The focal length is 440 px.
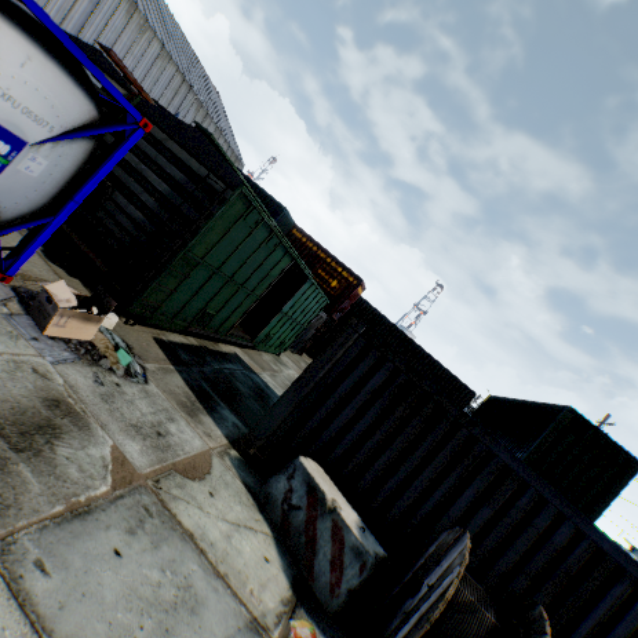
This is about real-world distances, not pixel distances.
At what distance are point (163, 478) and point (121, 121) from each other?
459cm

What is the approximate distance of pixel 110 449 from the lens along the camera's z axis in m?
4.79

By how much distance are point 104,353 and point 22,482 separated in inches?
128

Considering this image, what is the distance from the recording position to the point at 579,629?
6.59 m

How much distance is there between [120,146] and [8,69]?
173cm

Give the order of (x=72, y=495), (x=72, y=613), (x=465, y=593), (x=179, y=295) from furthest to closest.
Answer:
(x=179, y=295), (x=465, y=593), (x=72, y=495), (x=72, y=613)

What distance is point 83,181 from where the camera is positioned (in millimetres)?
5806

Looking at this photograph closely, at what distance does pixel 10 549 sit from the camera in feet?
9.90

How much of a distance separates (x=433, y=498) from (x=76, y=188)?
690cm

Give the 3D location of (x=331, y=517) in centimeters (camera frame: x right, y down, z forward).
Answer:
(13, 258, 608)

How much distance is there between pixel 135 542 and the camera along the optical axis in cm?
401

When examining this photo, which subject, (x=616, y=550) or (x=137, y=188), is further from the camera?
(x=137, y=188)

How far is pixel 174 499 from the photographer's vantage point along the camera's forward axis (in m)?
5.00

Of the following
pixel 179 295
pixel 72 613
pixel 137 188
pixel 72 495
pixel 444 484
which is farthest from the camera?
pixel 179 295

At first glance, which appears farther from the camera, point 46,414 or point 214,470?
point 214,470

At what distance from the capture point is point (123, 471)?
466 centimetres

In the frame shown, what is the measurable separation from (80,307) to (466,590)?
619cm

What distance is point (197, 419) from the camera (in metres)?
7.31

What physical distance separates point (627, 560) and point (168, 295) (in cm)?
844

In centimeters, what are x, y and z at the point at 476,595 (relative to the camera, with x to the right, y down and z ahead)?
(176, 312, 545)

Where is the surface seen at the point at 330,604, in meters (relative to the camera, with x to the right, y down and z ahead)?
(0.10, 3.40, 5.66)

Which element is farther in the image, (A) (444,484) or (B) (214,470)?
(A) (444,484)

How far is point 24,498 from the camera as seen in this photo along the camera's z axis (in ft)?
11.2
